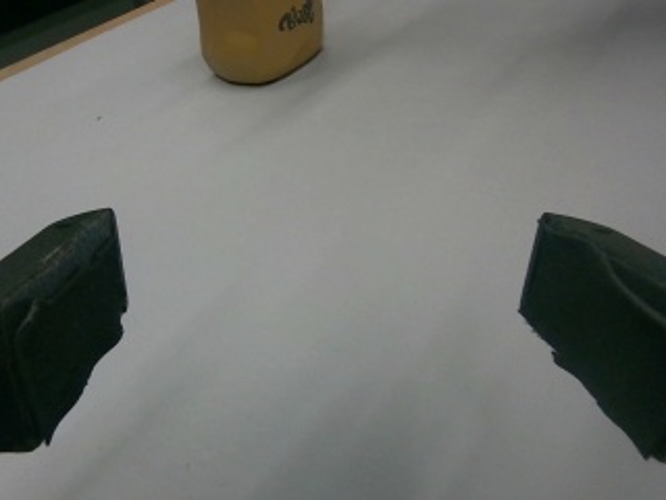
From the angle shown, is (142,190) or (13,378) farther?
(142,190)

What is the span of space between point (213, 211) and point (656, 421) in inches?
6.87

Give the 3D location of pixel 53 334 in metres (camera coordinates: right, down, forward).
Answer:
(-0.045, 0.014, 0.069)

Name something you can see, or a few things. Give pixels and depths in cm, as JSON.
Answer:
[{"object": "cup", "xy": [259, 36], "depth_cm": 26.4}]

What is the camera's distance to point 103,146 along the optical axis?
25.6 cm

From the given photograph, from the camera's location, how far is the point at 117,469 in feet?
0.413

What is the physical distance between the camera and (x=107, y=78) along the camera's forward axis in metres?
0.328

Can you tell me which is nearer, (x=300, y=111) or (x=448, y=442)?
(x=448, y=442)

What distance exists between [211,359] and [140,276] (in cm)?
5.5

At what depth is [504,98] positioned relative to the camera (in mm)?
251

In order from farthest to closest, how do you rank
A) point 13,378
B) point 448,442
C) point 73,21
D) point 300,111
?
point 73,21 → point 300,111 → point 448,442 → point 13,378

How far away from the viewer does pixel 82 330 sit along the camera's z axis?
77 millimetres

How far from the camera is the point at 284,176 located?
0.718ft

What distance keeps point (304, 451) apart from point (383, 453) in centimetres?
2.2

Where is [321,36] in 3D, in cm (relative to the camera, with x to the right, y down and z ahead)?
(-0.8, -14.5, 30.7)

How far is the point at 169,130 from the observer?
261 millimetres

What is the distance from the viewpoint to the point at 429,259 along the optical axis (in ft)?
0.572

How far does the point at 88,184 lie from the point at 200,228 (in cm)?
8.2
